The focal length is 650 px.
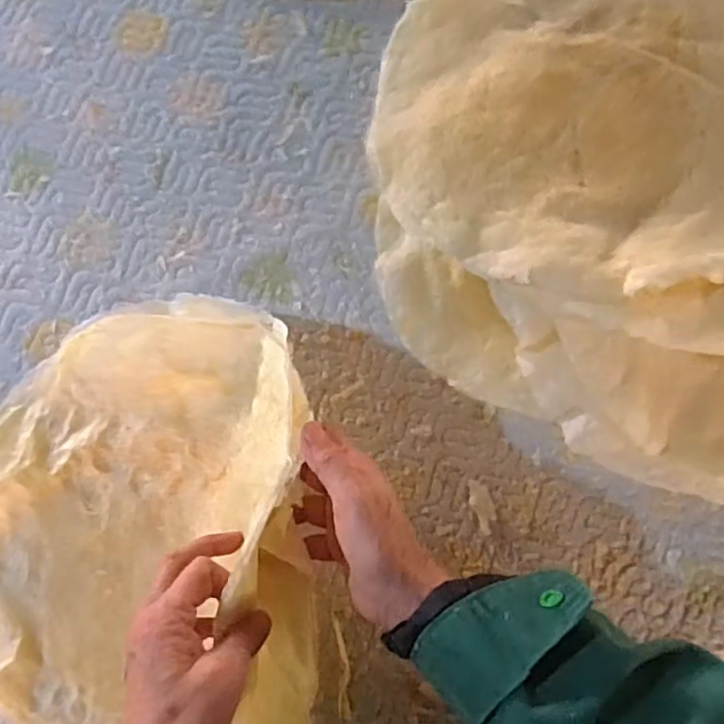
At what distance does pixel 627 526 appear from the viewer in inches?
20.61

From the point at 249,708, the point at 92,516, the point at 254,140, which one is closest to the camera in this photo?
the point at 249,708

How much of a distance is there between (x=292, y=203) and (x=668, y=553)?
0.435 m

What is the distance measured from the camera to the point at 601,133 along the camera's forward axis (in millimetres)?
498

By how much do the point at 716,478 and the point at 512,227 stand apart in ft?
0.799

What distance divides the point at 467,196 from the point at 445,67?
0.430 feet

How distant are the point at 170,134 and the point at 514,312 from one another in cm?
36.1

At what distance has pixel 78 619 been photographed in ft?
1.626

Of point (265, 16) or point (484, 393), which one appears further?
point (265, 16)

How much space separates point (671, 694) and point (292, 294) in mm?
408

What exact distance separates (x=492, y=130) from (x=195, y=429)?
325mm

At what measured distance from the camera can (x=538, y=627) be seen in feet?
0.987

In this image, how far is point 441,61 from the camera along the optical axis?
56.7cm

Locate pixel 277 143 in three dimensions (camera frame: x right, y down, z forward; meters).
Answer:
(-0.079, -0.198, 0.620)

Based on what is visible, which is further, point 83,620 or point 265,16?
point 265,16

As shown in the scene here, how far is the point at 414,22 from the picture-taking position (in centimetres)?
58.2

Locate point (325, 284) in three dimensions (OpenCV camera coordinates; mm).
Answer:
(-33, -65, 578)

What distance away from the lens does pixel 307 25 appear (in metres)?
0.658

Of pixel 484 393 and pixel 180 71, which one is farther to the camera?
pixel 180 71

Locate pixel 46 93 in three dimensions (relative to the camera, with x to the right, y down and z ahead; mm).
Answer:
(-303, -253, 638)

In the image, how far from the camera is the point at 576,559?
518 mm

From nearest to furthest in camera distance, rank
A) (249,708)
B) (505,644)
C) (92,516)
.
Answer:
(505,644), (249,708), (92,516)

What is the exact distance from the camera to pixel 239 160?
2.015 feet
